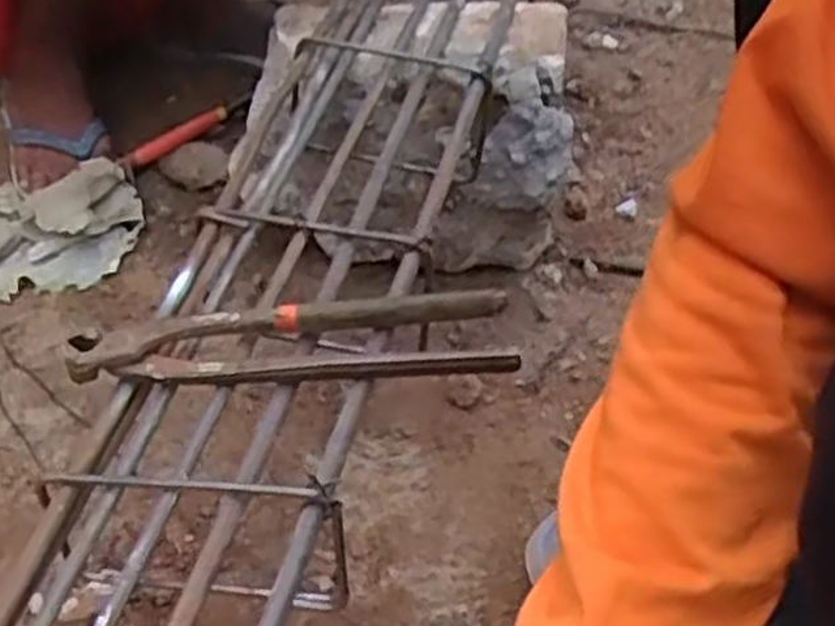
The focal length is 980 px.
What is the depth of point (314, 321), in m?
0.479
